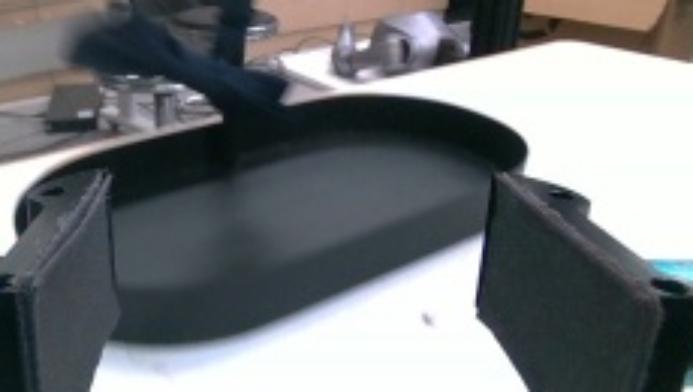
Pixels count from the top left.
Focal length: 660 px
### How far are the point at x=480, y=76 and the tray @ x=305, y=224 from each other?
336 mm.

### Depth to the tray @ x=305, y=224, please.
359 mm.

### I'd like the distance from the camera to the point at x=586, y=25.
2135 mm.

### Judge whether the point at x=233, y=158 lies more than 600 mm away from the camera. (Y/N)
N.

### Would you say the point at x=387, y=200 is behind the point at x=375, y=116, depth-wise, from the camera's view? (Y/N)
N.

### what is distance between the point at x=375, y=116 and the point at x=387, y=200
98 mm.

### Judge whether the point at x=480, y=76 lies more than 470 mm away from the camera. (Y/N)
Y.

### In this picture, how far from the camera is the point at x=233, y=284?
255 mm.

